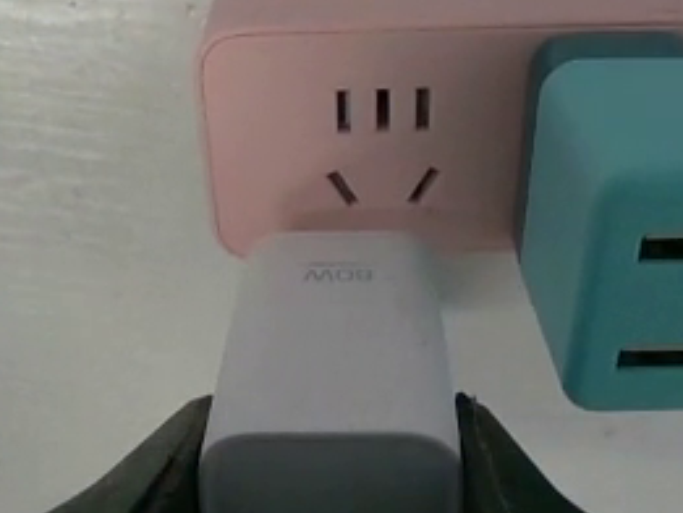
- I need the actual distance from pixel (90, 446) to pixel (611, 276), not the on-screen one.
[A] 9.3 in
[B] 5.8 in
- B
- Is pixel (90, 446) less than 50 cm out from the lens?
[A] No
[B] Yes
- B
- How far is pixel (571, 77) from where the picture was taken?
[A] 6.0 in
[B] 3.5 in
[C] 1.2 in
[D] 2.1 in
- A
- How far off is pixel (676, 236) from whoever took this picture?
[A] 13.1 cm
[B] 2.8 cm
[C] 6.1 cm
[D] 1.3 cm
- A
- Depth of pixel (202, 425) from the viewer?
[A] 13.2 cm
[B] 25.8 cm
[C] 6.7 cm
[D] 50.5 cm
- A
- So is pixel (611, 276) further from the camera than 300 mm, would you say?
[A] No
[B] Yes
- A
